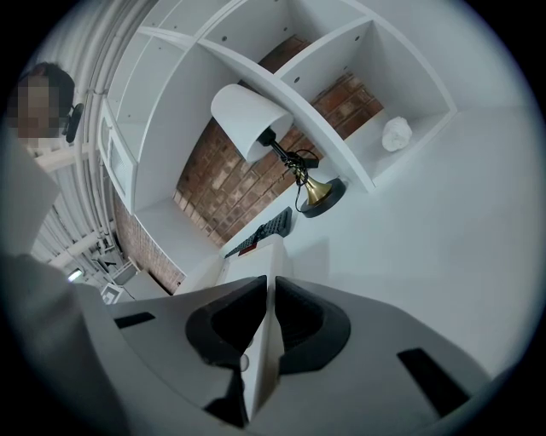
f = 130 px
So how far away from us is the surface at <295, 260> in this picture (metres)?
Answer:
0.228
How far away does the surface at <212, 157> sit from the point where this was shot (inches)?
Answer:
22.2
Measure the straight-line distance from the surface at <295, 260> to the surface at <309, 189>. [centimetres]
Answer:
17.9
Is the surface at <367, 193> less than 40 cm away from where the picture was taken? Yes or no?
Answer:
Yes
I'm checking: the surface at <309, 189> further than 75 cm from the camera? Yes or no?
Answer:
No
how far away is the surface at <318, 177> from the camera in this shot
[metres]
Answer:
0.393
